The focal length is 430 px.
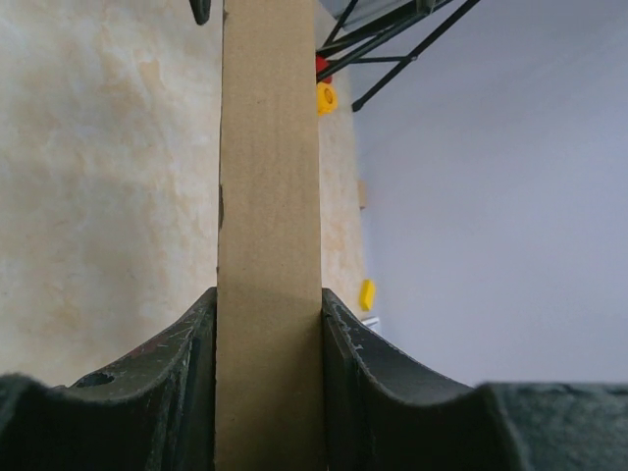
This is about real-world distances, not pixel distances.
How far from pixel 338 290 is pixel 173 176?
13.40 inches

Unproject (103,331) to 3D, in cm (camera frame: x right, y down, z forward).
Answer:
(-16.1, 7.3, 31.1)

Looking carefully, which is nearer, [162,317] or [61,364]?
[61,364]

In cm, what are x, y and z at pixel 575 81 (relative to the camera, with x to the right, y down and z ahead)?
(38.8, -22.9, 65.8)

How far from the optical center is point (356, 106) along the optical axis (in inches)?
32.11

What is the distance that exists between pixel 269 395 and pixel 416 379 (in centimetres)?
4.9

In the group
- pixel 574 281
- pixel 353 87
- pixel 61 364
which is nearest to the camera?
pixel 61 364

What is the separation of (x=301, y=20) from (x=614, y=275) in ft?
2.054

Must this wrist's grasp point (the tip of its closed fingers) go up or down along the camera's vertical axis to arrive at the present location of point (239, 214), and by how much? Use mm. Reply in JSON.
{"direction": "up", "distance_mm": 28}

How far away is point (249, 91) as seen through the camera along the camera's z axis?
13.4cm

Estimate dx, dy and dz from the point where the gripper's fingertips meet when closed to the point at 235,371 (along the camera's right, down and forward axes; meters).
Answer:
(-0.006, 0.015, -0.036)

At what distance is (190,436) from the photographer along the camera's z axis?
8.1 cm

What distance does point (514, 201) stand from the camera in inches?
26.59

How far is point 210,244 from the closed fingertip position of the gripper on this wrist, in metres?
0.293

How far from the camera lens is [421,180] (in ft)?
2.478

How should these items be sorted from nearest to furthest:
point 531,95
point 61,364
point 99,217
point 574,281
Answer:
point 61,364 < point 99,217 < point 574,281 < point 531,95

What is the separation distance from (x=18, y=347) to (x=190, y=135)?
24.9 cm

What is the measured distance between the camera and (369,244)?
0.787m

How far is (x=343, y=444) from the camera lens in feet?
0.288

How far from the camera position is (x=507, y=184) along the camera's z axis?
684 mm

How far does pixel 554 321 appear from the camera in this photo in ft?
2.054

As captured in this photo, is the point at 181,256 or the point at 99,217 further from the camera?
the point at 181,256

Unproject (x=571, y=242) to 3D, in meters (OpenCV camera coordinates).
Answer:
(0.366, 0.011, 0.630)

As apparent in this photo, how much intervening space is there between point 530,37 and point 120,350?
744 millimetres

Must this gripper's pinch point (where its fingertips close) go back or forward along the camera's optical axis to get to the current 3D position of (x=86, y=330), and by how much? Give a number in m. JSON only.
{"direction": "forward", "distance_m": 0.151}

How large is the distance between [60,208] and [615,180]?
26.92 inches

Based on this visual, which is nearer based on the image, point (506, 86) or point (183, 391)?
point (183, 391)
